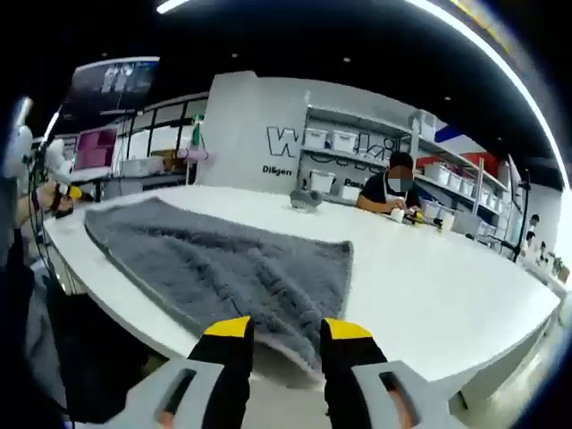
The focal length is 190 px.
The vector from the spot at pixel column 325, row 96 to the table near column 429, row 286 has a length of 10.0 ft.
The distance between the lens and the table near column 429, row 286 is 0.9 ft.
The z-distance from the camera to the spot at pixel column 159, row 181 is 6.9 ft.
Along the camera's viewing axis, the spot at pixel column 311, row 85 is 7.7 ft out.
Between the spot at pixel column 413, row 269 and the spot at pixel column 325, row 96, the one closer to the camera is the spot at pixel column 413, row 269.
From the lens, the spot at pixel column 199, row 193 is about 3.0 ft away.
